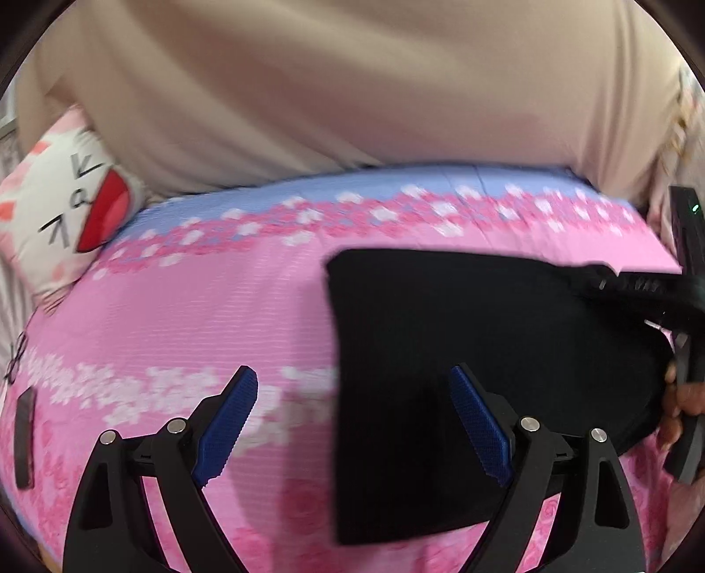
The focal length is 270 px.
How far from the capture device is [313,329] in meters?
0.213

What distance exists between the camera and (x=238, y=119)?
12.71 inches

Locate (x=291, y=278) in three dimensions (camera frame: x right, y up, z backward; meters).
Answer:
(-0.061, 0.016, -0.261)

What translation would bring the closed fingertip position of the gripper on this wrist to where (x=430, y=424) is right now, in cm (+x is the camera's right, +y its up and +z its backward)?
(4.2, -3.6, -0.1)

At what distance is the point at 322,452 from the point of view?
14.4cm

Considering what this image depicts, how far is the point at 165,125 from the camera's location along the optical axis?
0.995 ft

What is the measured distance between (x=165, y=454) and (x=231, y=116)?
16.90 inches

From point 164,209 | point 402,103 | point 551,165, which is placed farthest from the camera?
point 164,209

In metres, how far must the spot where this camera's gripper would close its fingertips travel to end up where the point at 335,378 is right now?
0.057

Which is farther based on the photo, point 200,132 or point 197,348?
point 200,132

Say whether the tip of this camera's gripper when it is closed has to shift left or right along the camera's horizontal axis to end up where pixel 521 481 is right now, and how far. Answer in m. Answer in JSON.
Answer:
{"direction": "right", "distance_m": 0.040}

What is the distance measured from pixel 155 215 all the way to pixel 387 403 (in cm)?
55.0

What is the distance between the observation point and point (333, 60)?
0.235m

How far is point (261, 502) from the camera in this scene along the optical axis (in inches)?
4.67

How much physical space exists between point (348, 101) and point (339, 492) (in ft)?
1.313

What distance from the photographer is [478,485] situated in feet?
0.344

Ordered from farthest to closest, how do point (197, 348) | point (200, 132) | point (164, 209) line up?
point (164, 209)
point (200, 132)
point (197, 348)

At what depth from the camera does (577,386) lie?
129mm

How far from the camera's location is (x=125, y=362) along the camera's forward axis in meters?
0.191

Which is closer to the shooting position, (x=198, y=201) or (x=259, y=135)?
(x=259, y=135)

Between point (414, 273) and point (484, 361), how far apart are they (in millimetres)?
89

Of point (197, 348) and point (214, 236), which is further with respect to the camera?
point (214, 236)

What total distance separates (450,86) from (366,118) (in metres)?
0.127

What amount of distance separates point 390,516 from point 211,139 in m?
0.499

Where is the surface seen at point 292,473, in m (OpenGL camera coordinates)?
(-0.036, -0.106, -0.134)

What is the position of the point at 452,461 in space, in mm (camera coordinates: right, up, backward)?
(51, -87, -116)

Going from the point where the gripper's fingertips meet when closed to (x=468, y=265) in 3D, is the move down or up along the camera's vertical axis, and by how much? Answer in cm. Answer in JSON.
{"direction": "up", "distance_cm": 5.9}
